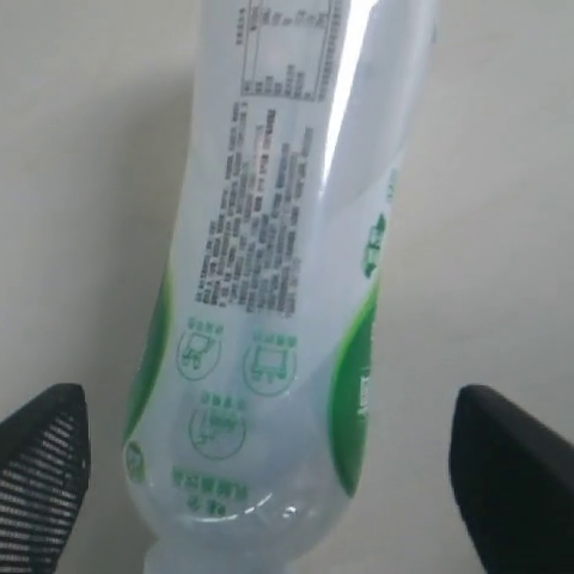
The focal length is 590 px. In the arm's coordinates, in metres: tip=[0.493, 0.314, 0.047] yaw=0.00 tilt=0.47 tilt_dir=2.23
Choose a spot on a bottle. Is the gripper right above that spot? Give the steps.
Bottle: at (270, 300)
Where the gripper would land: (285, 419)
Gap right in the image ≈ -0.004 m
Gap up in the image ≈ 0.025 m
Image right, in the arm's axes = (cos(yaw), sin(yaw)) = (cos(0.00), sin(0.00)) = (1.000, 0.000)
Image up, in the arm's axes = (-sin(yaw), cos(yaw)) = (0.000, 1.000)
Move = gap right × image right + gap up × image up = -0.004 × (1.000, 0.000) + 0.025 × (0.000, 1.000) = (-0.004, 0.025) m
Goal = tip + move = (0.493, 0.314) + (-0.004, 0.025) = (0.489, 0.339) m
Length of the move = √((-0.004)² + 0.025²) = 0.025 m
Lined up (within 0.02 m)? 0.025 ≥ 0.02, so no
